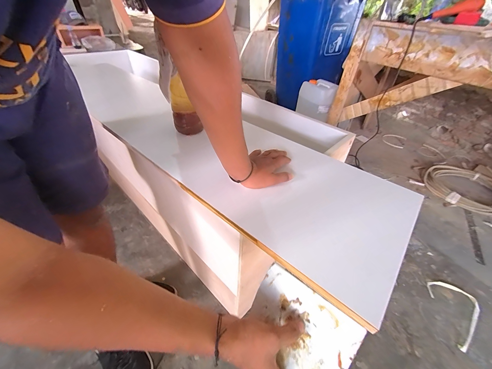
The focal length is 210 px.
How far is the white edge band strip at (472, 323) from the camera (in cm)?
83.1
